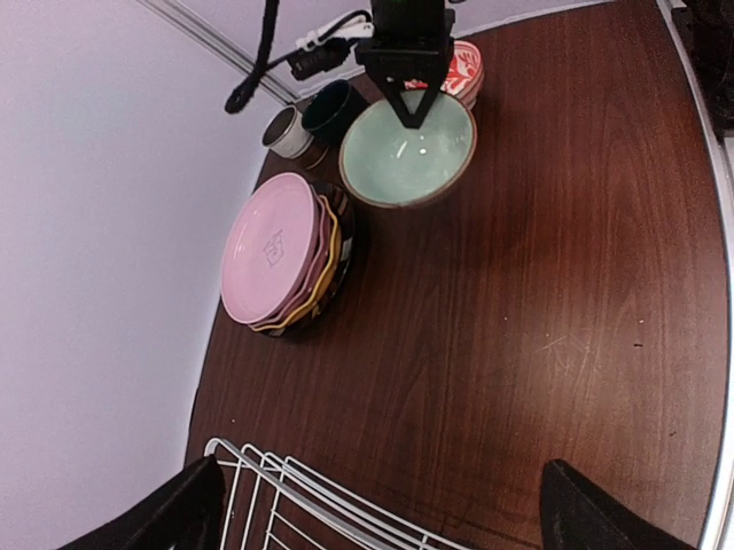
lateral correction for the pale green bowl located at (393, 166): right
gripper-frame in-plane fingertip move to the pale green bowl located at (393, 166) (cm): 1 right; 5 up
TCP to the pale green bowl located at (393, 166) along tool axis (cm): 30
